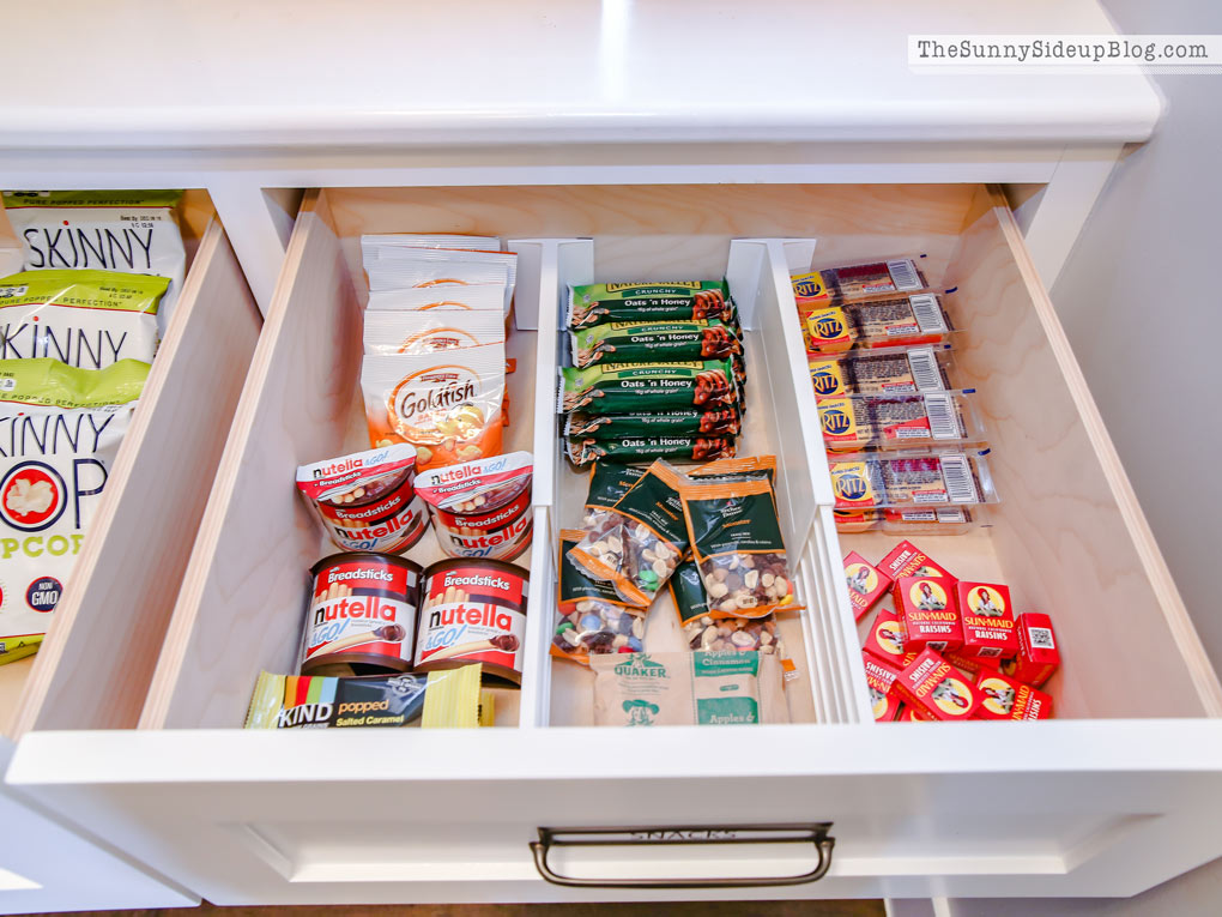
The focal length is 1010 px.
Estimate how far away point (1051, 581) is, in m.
0.680
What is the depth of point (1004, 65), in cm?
64.7
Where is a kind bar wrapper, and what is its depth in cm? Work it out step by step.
Position in the image: (368, 699)
Endpoints: (250, 701), (490, 707)
Span in pixels = sqrt((490 - 250)^2 + (707 - 701)^2) = 240 px
Actual span: about 14.9 cm
Depth = focal length * actual span / span in pixels = 1010 * 14.9 / 240 = 62.7 cm
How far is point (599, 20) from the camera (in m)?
0.679
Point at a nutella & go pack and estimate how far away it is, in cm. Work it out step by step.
Position in the image: (367, 499)
Endpoints: (297, 476), (428, 518)
Span in pixels = sqrt((428 - 297)^2 + (518 - 476)^2) = 138 px
Actual span: about 9.4 cm
Depth = focal length * actual span / span in pixels = 1010 * 9.4 / 138 = 68.8 cm
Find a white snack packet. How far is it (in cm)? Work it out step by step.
Position in the image: (431, 330)
Endpoints: (366, 333), (503, 326)
Span in pixels = sqrt((503 - 366)^2 + (333 - 326)^2) = 137 px
Actual span: about 10.3 cm
Depth = focal length * actual span / span in pixels = 1010 * 10.3 / 137 = 75.9 cm
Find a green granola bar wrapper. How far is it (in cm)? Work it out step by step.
Position in the image: (647, 386)
Endpoints: (558, 392), (736, 382)
Span in pixels = sqrt((736 - 558)^2 + (392 - 382)^2) = 178 px
Actual span: about 13.5 cm
Depth = focal length * actual span / span in pixels = 1010 * 13.5 / 178 = 76.6 cm
